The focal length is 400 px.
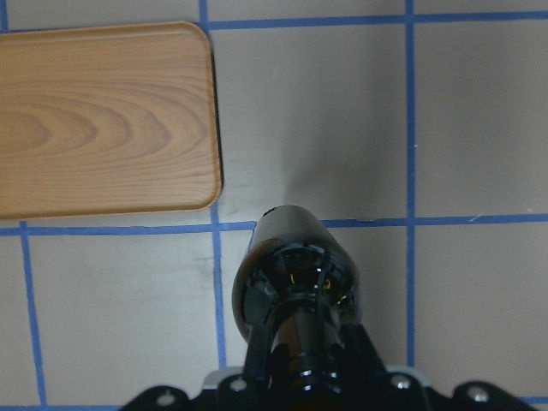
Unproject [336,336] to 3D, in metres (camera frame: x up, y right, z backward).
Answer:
(-0.052, 0.023, -0.157)

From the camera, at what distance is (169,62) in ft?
1.54

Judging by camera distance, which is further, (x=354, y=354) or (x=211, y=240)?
(x=211, y=240)

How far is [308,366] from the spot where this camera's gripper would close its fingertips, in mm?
31

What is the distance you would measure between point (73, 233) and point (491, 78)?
54.3cm

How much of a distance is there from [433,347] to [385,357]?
6.3 centimetres

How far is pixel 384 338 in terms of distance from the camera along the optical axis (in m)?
0.51

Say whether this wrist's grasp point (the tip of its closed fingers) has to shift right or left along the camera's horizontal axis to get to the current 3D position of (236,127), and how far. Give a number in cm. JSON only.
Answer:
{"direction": "left", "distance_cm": 6.1}

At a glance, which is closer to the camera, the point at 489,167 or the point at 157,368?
the point at 489,167

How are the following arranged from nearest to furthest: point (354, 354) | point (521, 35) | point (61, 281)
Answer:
point (354, 354)
point (521, 35)
point (61, 281)

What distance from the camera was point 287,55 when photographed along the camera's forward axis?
469 mm

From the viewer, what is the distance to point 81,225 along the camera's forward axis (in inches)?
19.50

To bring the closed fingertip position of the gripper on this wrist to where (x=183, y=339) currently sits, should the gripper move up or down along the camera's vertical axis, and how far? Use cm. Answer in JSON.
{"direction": "down", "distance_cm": 11.5}

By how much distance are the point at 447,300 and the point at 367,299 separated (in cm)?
10.0

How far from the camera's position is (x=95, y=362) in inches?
20.33

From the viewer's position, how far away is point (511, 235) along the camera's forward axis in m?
0.49

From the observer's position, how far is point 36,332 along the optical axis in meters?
0.51

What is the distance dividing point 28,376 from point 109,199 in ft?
0.87

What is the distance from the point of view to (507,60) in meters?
0.47

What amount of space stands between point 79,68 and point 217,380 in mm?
463

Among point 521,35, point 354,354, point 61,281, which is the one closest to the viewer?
point 354,354

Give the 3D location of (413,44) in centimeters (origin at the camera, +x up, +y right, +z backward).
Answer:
(18.8, 15.9, -46.6)

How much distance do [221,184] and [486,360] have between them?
1.333ft

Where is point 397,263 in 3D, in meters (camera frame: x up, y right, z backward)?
(-0.073, 0.150, -0.495)

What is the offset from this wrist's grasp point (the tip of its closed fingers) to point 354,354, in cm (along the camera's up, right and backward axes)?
(0.7, 1.4, 2.4)

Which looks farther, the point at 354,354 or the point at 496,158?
the point at 496,158

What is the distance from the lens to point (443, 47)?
1.528 ft
